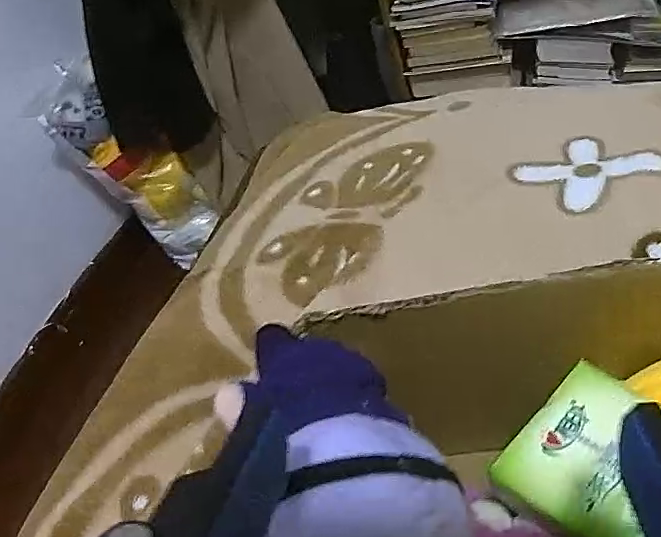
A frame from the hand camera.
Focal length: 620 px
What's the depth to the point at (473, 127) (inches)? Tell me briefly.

The point at (473, 127) has a depth from the camera of 20.1 in.

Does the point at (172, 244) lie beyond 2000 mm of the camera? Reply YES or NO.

NO

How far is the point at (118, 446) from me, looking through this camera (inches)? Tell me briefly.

From the viewpoint of this photo, the point at (118, 446) is 14.4 in away.

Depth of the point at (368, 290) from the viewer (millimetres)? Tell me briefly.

Seen from the camera, the point at (368, 290) lies at a depth of 383 mm.

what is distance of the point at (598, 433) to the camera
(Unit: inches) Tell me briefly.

The estimated depth of the point at (598, 433) from the camera is 6.8 in.

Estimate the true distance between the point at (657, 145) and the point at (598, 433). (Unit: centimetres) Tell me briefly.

The point at (598, 433) lies at a distance from the point at (657, 145) of about 31.4 cm.

